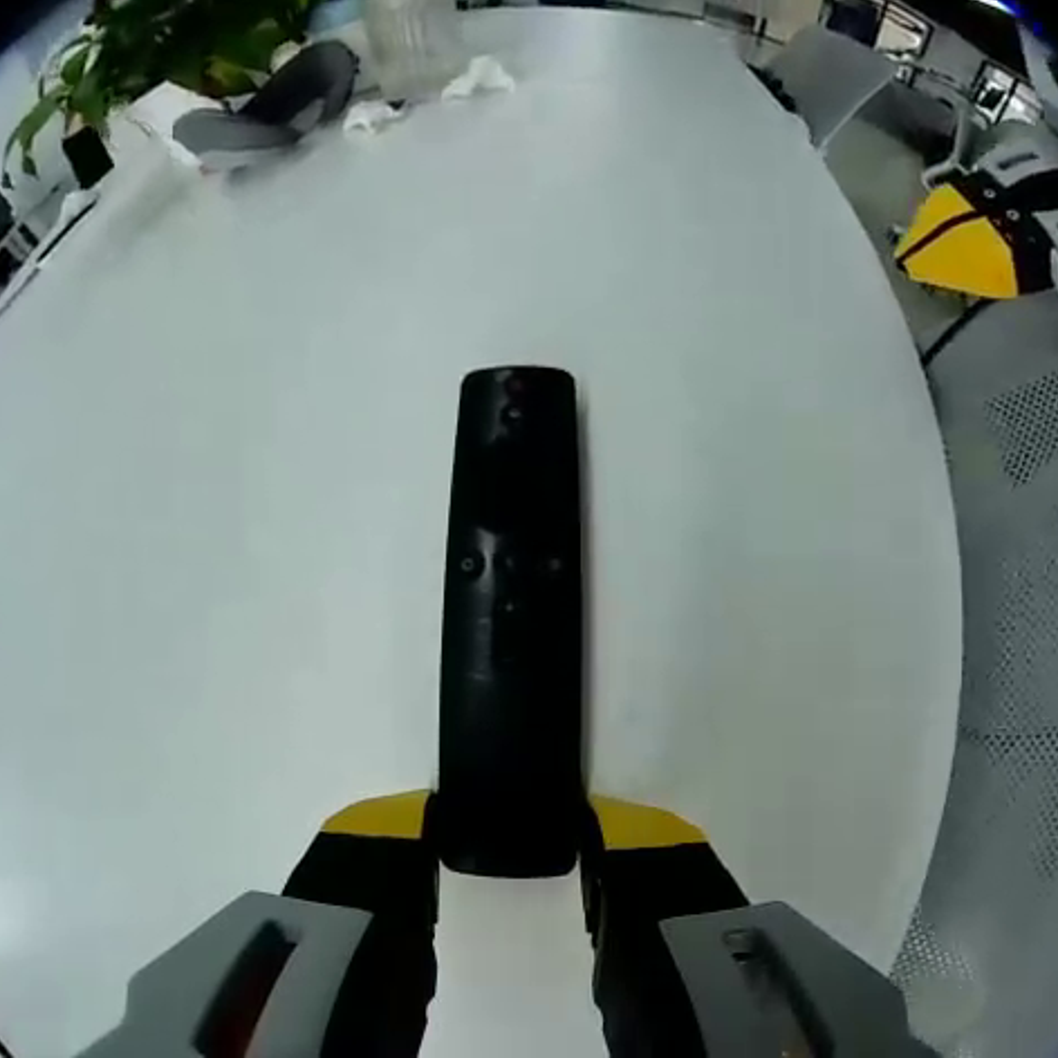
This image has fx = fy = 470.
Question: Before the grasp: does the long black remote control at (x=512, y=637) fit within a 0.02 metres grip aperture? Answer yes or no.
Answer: no

